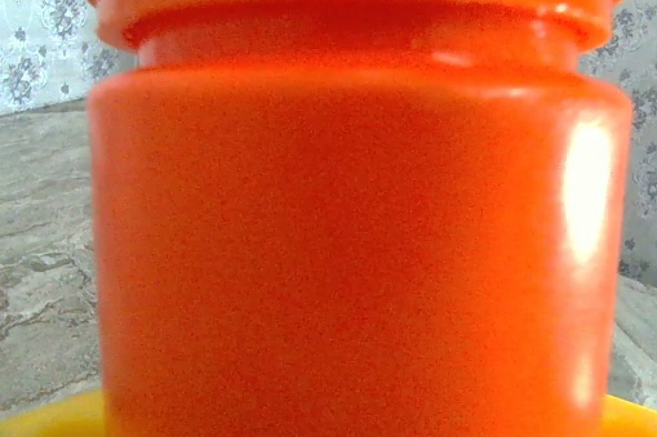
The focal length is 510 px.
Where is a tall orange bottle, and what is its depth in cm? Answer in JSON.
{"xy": [359, 157], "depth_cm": 4.2}
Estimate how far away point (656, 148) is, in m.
0.549
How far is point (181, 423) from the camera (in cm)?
4.9
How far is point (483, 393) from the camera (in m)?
0.047
